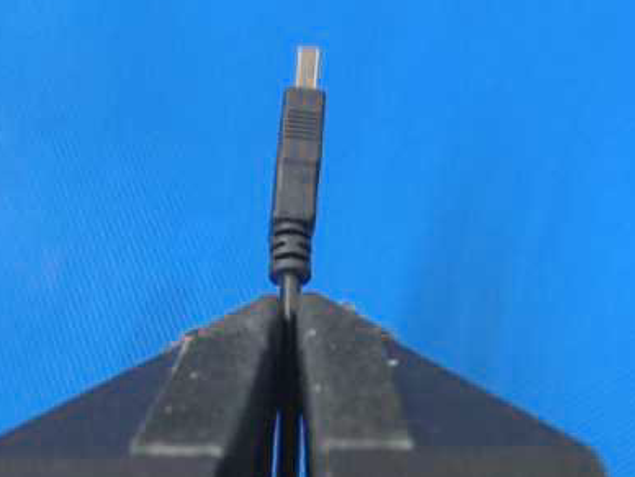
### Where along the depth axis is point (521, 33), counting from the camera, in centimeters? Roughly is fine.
27 centimeters

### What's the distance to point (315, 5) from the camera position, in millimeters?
264 millimeters

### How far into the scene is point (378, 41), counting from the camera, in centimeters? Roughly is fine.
26 centimeters

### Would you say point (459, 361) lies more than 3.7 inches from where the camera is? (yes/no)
Yes

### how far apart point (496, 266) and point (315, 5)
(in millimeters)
80 millimeters

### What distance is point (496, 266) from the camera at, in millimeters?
235 millimeters

